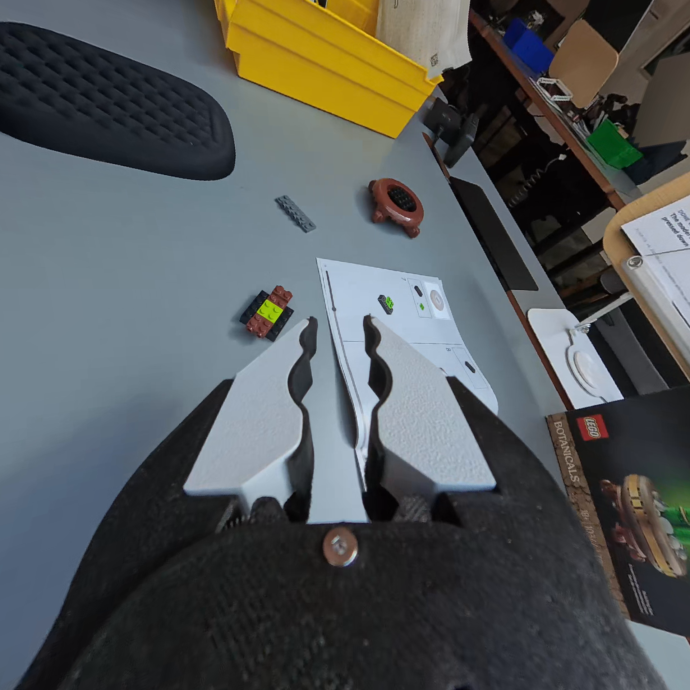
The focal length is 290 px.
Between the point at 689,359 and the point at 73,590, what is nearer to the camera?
the point at 73,590

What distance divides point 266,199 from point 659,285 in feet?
1.435

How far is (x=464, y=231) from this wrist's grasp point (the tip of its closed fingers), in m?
0.422

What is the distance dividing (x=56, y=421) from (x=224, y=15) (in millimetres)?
459

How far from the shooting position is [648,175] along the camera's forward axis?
1691 millimetres

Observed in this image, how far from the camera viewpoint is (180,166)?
0.259 m

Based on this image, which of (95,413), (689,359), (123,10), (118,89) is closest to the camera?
(95,413)

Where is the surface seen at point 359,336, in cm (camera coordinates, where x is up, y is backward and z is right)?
(0.9, -28.2, 1.4)

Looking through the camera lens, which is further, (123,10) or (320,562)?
(123,10)

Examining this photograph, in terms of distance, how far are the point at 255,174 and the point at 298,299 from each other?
0.158 m

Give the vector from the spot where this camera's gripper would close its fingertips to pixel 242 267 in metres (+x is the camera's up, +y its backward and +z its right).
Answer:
(0.056, -0.103, -0.090)

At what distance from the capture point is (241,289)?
24.7 centimetres

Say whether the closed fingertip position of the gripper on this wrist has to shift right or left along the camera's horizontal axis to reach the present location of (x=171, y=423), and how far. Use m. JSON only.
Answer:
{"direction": "left", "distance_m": 0.109}

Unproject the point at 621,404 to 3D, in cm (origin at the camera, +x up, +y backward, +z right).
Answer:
(-6.2, -30.0, 28.6)

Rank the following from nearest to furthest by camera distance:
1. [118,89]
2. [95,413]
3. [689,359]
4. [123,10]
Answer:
[95,413] → [118,89] → [689,359] → [123,10]

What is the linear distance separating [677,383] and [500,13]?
2494 mm

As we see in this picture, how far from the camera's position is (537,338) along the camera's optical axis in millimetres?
437

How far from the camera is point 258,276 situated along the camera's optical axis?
0.260m

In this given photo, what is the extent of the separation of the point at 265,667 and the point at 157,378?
191mm

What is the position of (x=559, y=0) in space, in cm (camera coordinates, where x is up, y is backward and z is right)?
(554.0, -465.1, 343.8)

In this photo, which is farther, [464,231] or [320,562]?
[464,231]

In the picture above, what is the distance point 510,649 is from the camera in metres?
0.040

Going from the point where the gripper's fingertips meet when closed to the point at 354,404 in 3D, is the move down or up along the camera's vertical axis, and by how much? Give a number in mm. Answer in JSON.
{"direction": "down", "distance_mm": 61}

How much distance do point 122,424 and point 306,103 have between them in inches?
18.58

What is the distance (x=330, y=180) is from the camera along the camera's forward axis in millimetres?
370

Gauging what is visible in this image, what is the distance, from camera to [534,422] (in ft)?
1.166

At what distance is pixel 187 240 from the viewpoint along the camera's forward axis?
243 millimetres
